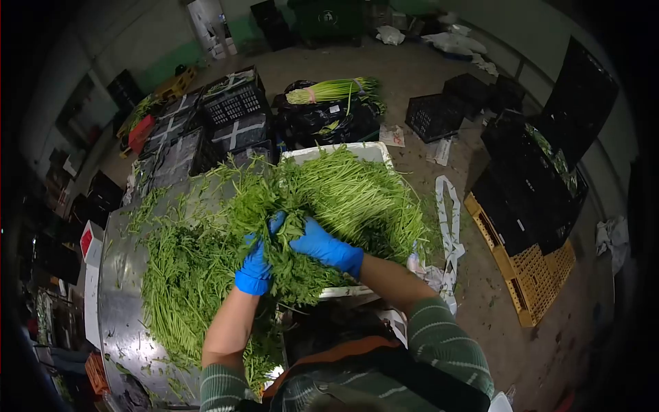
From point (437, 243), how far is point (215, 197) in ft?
4.478

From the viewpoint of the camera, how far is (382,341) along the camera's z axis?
245 millimetres

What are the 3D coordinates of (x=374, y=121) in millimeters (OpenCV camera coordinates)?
(359, -623, 1362)

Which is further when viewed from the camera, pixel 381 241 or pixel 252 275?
pixel 381 241

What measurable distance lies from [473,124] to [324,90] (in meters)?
1.788

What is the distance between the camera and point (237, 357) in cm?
27.2

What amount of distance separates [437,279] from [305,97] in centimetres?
143.1

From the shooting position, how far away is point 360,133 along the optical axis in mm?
1325

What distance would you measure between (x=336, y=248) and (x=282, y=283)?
12.3cm

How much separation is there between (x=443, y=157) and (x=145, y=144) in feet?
8.098

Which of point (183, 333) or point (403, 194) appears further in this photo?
point (403, 194)

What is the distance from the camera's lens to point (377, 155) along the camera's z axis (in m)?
0.807

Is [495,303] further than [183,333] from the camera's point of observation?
Yes

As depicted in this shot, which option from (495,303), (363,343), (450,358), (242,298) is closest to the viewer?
(450,358)

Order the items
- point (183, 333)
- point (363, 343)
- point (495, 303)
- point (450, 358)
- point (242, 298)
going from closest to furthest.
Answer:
point (450, 358)
point (363, 343)
point (242, 298)
point (183, 333)
point (495, 303)

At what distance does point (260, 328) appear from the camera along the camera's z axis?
0.442 meters

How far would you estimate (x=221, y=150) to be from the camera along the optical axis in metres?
1.329

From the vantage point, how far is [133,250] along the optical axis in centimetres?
64.1

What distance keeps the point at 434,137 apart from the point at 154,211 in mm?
2137

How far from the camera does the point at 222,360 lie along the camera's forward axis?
0.811ft

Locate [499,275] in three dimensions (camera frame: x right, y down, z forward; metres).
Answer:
(1.352, 0.502, 1.129)

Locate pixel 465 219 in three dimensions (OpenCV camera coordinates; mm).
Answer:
(1099, 76, 1359)

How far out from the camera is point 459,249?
123.1cm
